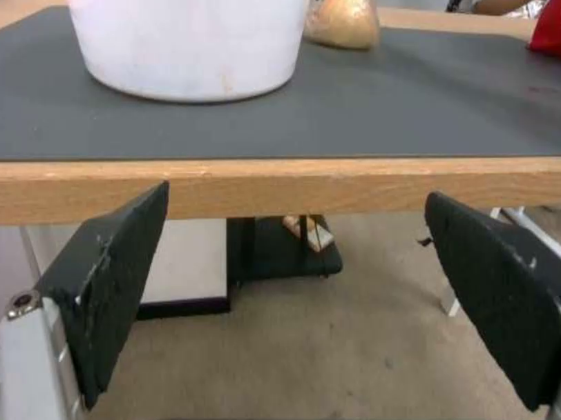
Could you tell me how far apart the surface at (530,341) and the surface at (271,406) really are? Answer in mm. A rough figure will do. Return JSON.

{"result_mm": 935}

Next: depth of the surface at (228,61) minus depth of the surface at (83,360). Answer in mm. A rough figure will do. Return JSON.

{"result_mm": 180}

What's the camera depth reading for the surface at (206,298)? Answer in mm. A rough figure will do. Return JSON.

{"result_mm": 1125}

